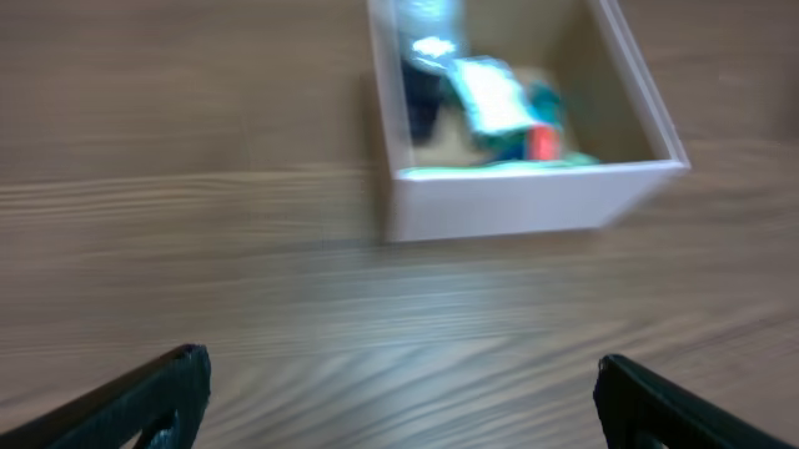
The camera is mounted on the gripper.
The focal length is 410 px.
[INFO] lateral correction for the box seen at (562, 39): Right
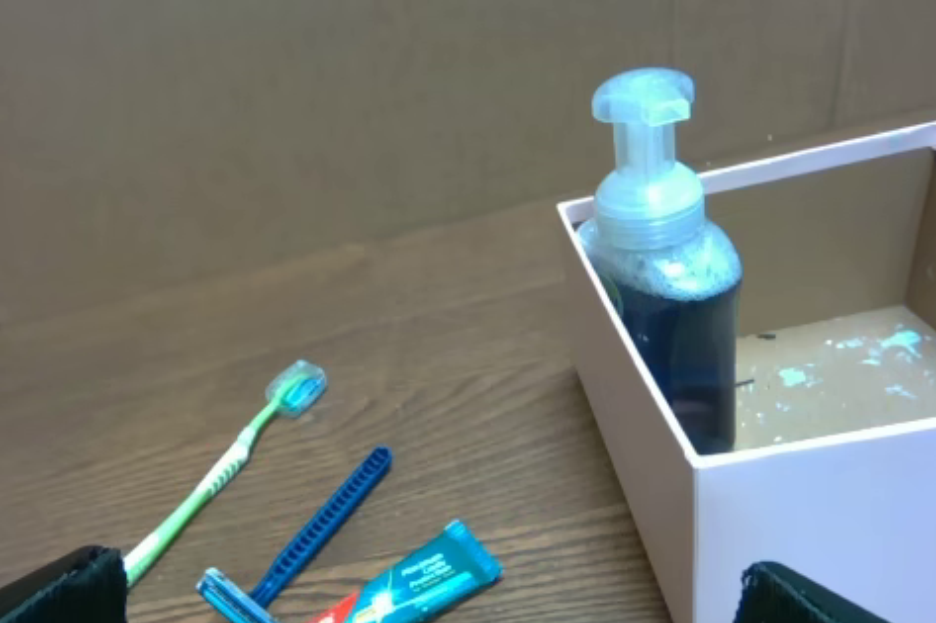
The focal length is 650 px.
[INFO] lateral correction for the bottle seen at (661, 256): Right
